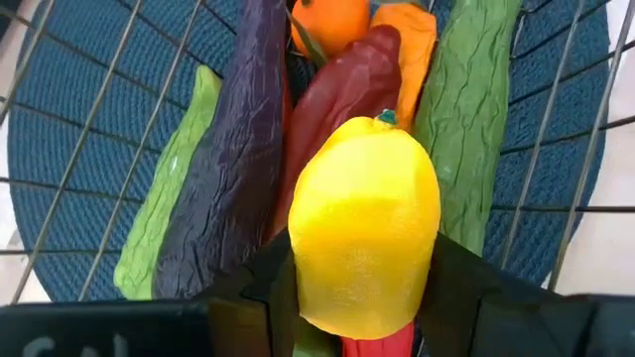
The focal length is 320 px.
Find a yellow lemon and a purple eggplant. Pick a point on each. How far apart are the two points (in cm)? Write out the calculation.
Yellow lemon: pixel (364, 223), depth ≈ 7.7 cm
Purple eggplant: pixel (233, 160), depth ≈ 12.4 cm
Difference in the image plane ≈ 4.8 cm
Depth difference = 12.4 - 7.7 = 4.7 cm
Total distance = √(difference in the image plane² + depth difference²) = √(4.8² + 4.7²) = 6.7 cm
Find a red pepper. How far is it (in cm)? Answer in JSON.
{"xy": [342, 90], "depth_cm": 13.4}
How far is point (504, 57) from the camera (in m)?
0.141
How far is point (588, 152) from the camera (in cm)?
16.3
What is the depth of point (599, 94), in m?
0.165
